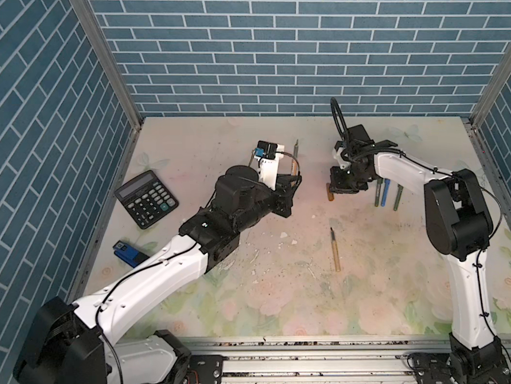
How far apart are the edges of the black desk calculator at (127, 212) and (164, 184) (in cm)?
12.1
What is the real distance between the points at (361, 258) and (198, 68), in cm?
73.6
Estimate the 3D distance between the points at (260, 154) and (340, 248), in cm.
41.3
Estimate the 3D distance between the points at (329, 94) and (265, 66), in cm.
23.4
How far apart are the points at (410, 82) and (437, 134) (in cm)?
21.3
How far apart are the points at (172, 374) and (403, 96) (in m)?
0.994
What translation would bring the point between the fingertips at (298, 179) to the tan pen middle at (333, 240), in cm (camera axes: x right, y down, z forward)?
9.5, 17.6, 17.2
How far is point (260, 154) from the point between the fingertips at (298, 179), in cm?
14.5
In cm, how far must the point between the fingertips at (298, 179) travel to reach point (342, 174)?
19.6
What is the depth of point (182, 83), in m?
1.153
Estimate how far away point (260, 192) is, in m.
0.678
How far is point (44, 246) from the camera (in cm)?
80.6
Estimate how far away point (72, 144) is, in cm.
91.2
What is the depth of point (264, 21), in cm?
98.6
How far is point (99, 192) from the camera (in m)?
1.044
